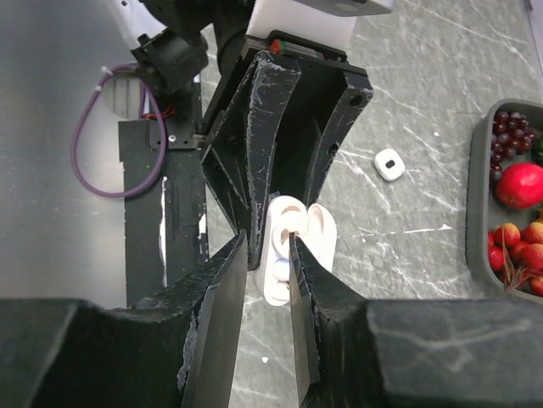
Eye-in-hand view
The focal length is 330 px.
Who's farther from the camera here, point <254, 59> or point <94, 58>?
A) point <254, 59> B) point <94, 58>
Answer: B) point <94, 58>
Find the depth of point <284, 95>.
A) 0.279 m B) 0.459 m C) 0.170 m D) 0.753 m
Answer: C) 0.170 m
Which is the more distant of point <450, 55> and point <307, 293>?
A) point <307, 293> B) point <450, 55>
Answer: B) point <450, 55>
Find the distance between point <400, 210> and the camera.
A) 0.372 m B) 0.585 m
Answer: B) 0.585 m
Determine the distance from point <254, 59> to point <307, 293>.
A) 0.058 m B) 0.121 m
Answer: B) 0.121 m
